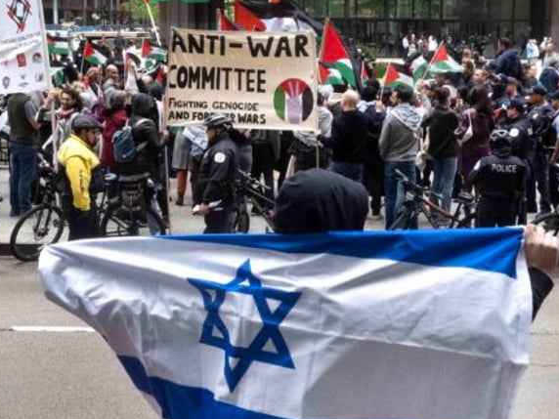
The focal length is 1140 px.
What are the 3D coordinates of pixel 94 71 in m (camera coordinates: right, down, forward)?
(-3.43, -2.56, 21.05)

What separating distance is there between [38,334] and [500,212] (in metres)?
5.04

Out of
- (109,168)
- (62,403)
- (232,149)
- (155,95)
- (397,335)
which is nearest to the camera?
(397,335)

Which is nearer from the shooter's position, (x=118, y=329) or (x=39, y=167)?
(x=118, y=329)

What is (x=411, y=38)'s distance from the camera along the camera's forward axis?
55.1 meters

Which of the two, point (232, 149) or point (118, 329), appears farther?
point (232, 149)

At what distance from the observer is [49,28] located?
3014 inches

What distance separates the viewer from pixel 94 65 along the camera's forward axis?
2518 cm

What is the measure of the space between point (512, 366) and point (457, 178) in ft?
45.5

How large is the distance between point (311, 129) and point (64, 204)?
2863 mm

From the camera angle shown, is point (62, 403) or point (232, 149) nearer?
point (62, 403)

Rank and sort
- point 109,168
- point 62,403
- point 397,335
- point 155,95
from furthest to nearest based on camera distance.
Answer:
point 155,95
point 109,168
point 62,403
point 397,335

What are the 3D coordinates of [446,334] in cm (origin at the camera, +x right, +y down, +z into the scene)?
(47, 35, 324)

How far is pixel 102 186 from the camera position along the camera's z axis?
1120 centimetres

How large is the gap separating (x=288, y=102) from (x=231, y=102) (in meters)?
0.63

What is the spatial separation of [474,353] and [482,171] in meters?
8.78

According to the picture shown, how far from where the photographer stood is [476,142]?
15542 mm

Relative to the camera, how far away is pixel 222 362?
331 centimetres

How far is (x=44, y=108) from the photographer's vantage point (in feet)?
50.5

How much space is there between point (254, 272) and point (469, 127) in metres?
12.6

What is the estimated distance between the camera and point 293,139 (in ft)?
50.2

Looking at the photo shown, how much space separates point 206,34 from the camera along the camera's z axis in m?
12.5

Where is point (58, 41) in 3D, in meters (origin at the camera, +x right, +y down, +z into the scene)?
(-7.91, -6.01, 40.58)
